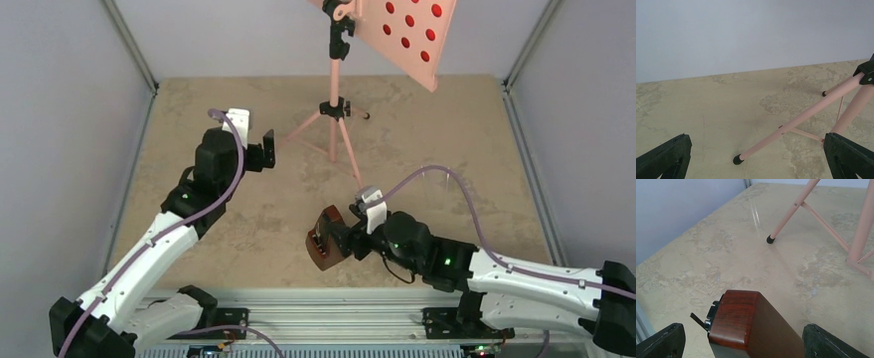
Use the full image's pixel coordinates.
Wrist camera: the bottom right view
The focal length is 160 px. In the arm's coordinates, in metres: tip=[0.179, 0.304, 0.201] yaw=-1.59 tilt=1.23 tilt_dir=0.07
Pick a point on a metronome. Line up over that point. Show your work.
Metronome: at (750, 336)
Where the gripper would land: (743, 333)
Gap right in the image ≈ 0.005 m
Gap up in the image ≈ -0.004 m
Image right, in the arm's axes = (cos(yaw), sin(yaw)) = (cos(-1.59), sin(-1.59)) = (-0.019, -1.000)
Image up, in the arm's axes = (-sin(yaw), cos(yaw)) = (1.000, -0.019)
Move = gap right * image right + gap up * image up = 0.005 * (-0.019, -1.000) + (-0.004) * (1.000, -0.019) = (-0.004, -0.005) m
Target = tip + move = (0.179, 0.304) + (-0.004, -0.005) = (0.175, 0.299) m
Distance to move = sqrt((-0.004)^2 + (-0.005)^2) = 0.006 m
Lined up before the move (within 0.02 m)? 0.006 < 0.02, so yes
